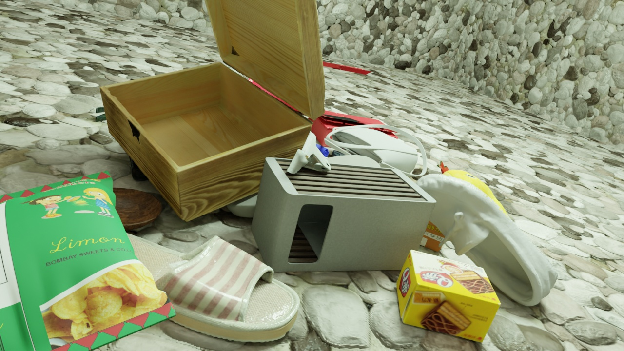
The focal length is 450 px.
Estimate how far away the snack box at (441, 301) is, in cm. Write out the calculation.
Edges: (396, 283), (498, 309)
Real size across the line of sight ≈ 13.6 cm
Size in pixels = sqrt((498 - 396)^2 + (309 - 283)^2) = 105 px
Depth = focal length * real size / size in pixels = 450 * 13.6 / 105 = 58.3 cm
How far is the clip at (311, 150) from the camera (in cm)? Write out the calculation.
Edges: (286, 169), (330, 169)
Real size across the line of sight ≈ 6.2 cm
Size in pixels = 330 - 286 = 44 px
Depth = focal length * real size / size in pixels = 450 * 6.2 / 44 = 63.4 cm
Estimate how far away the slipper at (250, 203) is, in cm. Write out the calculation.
Edges: (230, 212), (366, 157)
Real size across the line of sight ≈ 24.5 cm
Size in pixels = sqrt((366 - 230)^2 + (212 - 157)^2) = 147 px
Depth = focal length * real size / size in pixels = 450 * 24.5 / 147 = 75.0 cm
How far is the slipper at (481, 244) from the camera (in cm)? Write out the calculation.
Edges: (417, 180), (551, 289)
Real size across the line of sight ≈ 26.0 cm
Size in pixels = sqrt((551 - 417)^2 + (289 - 180)^2) = 173 px
Depth = focal length * real size / size in pixels = 450 * 26.0 / 173 = 67.6 cm
